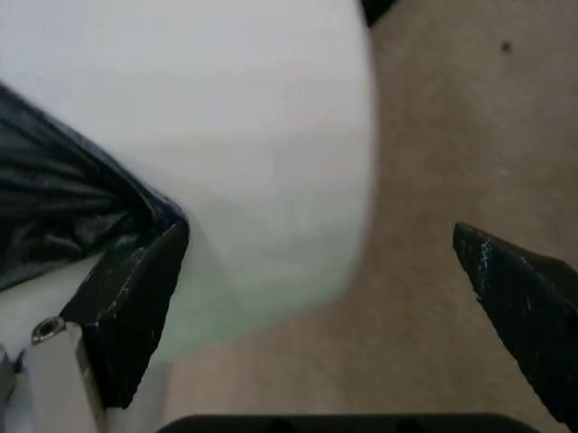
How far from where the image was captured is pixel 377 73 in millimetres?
497

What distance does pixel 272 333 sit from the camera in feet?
1.740
